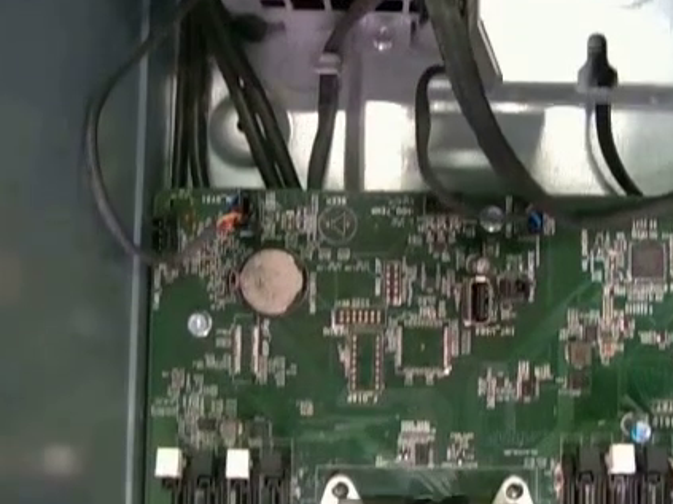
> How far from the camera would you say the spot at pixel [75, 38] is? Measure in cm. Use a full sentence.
From the lens, the spot at pixel [75, 38] is about 16.7 cm away.
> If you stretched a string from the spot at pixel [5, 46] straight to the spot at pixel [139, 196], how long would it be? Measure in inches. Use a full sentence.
The Euclidean distance from the spot at pixel [5, 46] to the spot at pixel [139, 196] measures 2.8 in.
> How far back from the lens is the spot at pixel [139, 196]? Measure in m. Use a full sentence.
Measured from the camera, the spot at pixel [139, 196] is 0.205 m away.
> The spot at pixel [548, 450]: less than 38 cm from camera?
Yes
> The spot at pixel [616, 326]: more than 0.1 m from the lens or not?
Yes
